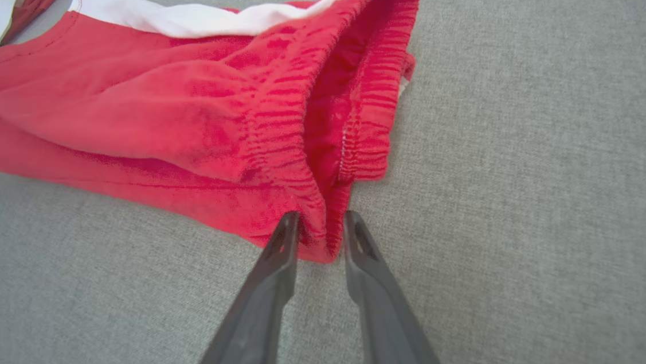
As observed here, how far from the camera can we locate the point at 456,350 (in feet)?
0.298

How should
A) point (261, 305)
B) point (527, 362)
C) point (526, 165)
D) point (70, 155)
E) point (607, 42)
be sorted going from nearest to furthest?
1. point (261, 305)
2. point (527, 362)
3. point (526, 165)
4. point (607, 42)
5. point (70, 155)

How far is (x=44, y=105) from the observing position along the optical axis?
6.59 inches

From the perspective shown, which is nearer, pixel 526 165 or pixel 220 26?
pixel 526 165

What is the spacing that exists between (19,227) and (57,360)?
9.1 cm

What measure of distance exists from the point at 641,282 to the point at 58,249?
0.259 metres

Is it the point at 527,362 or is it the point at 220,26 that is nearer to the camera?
the point at 527,362

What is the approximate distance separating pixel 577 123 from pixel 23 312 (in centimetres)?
28.3

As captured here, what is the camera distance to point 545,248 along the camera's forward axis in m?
0.097

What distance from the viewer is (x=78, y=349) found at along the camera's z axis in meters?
0.125

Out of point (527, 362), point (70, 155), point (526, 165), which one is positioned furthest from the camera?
point (70, 155)

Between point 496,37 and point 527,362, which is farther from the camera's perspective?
point 496,37

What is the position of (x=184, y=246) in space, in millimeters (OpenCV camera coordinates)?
(-64, 30, 130)

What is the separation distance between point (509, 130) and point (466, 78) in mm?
34

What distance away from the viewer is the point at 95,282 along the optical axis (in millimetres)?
136

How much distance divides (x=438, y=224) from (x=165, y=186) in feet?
0.405

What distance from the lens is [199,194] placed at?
0.419 feet

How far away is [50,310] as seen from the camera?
137mm

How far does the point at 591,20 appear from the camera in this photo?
142 millimetres

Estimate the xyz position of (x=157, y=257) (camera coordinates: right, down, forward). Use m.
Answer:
(-0.078, 0.035, 0.132)

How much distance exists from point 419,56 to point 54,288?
0.226m

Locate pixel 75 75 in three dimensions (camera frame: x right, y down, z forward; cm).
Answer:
(-15.9, -6.9, 17.9)

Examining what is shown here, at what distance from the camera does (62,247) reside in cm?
15.0
